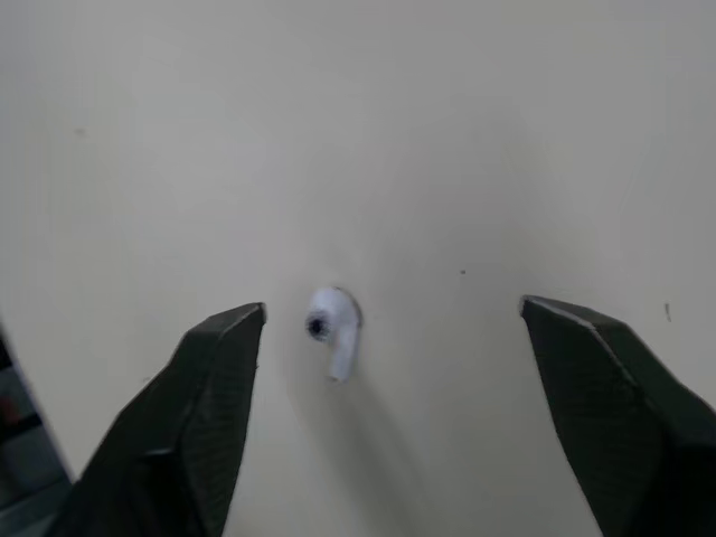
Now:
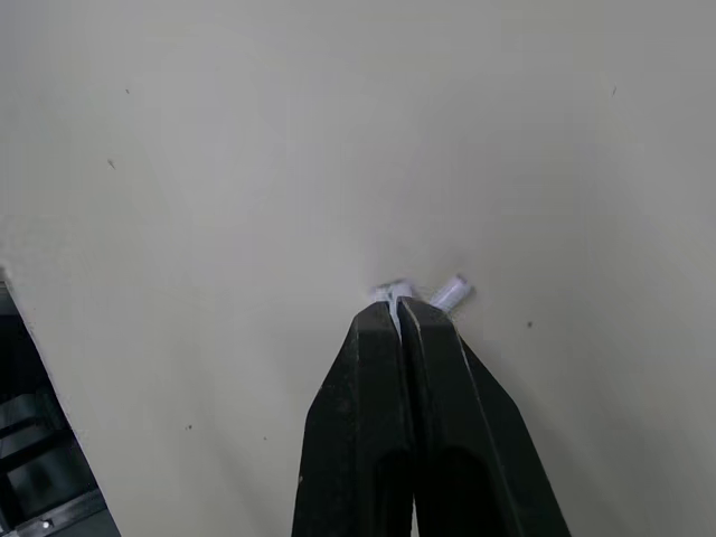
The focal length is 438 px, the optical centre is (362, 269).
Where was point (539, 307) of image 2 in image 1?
[486, 245]
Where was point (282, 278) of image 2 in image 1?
[249, 220]
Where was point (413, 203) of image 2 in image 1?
[374, 150]
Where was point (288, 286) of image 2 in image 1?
[254, 229]
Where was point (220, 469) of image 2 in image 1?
hidden
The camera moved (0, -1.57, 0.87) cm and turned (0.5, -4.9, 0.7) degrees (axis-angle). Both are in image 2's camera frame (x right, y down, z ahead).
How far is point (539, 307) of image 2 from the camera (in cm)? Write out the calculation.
In image 1: (486, 245)
Lens distortion: small
Without the rotation = (486, 245) rotated by (-0.5, 4.9, -0.7) degrees = (527, 246)
Parallax in y = 246 - 307 = -61 px
Pixels from centre = 246 - 269 = -23 px
Depth = (focal length × move down - pixels from centre × move ahead) / parallax = (438 × (-1.57) - (-23) × 0.87) / (-61) = (-687.66 - (-20.01)) / (-61) = -667.65 / (-61) = 10.9 cm
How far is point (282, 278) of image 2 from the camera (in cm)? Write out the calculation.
In image 1: (249, 220)
Lens distortion: small
Without the rotation = (249, 220) rotated by (-0.5, 4.9, -0.7) degrees = (288, 226)
Parallax in y = 226 - 278 = -52 px
Pixels from centre = 226 - 269 = -43 px
Depth = (focal length × move down - pixels from centre × move ahead) / parallax = (438 × (-1.57) - (-43) × 0.87) / (-52) = (-687.66 - (-37.41)) / (-52) = -650.25 / (-52) = 12.5 cm
